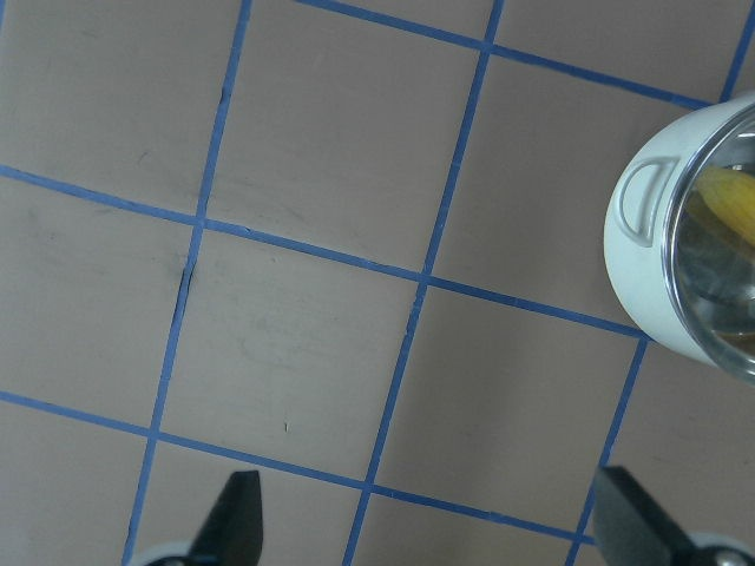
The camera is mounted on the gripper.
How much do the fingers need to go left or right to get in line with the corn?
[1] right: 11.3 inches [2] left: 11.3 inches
[1] right: 11.3 inches

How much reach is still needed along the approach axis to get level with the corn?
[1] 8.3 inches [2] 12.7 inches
[2] 12.7 inches

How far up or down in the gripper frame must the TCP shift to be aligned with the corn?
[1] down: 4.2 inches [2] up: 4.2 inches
[2] up: 4.2 inches

